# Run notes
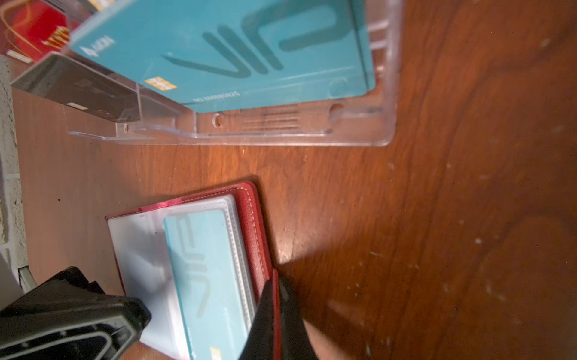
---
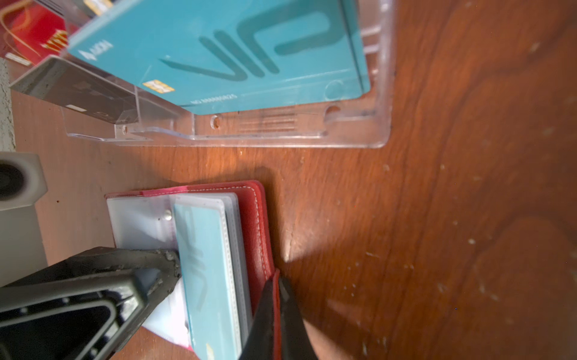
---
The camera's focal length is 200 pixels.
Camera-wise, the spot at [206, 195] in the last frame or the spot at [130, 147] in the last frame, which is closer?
the spot at [206, 195] in the last frame
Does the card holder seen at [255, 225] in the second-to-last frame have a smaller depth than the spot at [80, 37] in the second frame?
no
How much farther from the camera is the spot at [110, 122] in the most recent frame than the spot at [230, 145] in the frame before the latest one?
2.1 in
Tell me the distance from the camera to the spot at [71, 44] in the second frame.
2.6 in
